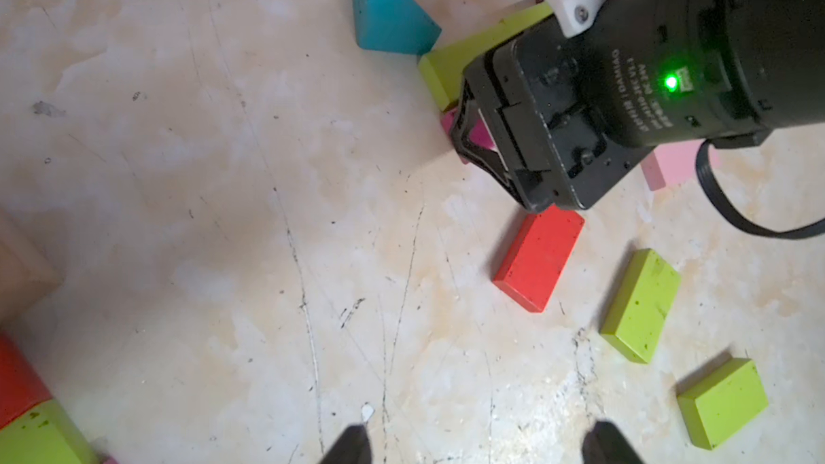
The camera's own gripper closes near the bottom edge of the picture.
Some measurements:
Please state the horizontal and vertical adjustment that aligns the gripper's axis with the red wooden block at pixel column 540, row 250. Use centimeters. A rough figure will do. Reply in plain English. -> Shift 4 centimeters to the right and 6 centimeters down.
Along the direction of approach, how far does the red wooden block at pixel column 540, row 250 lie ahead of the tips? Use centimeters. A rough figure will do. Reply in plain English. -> Roughly 15 centimeters ahead of the tips.
